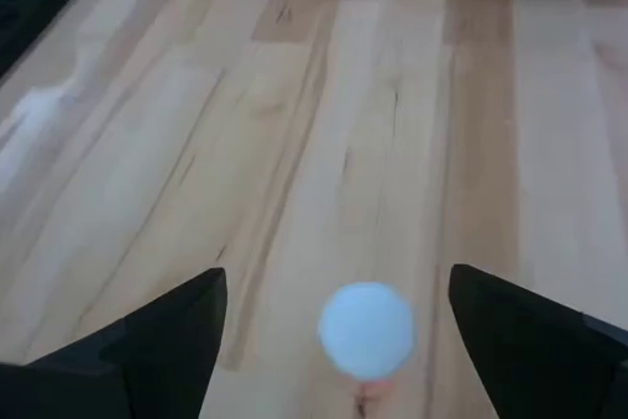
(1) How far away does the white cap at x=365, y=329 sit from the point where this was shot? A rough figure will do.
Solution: Roughly 11 cm from the viewpoint.
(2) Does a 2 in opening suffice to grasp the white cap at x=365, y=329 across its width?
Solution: Yes.
